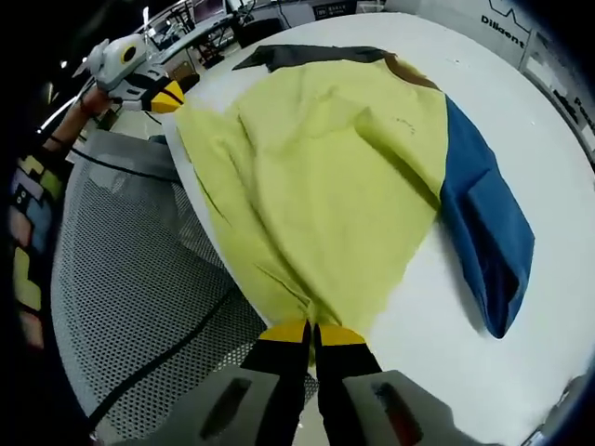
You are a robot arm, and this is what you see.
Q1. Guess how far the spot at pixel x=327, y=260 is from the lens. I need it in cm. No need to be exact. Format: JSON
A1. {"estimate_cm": 14}

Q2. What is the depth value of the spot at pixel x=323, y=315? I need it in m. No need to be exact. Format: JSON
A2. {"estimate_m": 0.12}

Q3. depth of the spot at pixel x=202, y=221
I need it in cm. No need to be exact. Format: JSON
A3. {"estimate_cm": 19}

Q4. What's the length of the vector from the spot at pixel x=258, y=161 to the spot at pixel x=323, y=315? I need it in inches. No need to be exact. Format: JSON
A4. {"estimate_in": 5}

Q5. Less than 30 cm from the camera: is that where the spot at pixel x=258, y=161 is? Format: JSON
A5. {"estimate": true}

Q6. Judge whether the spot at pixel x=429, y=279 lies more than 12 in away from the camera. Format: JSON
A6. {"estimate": false}

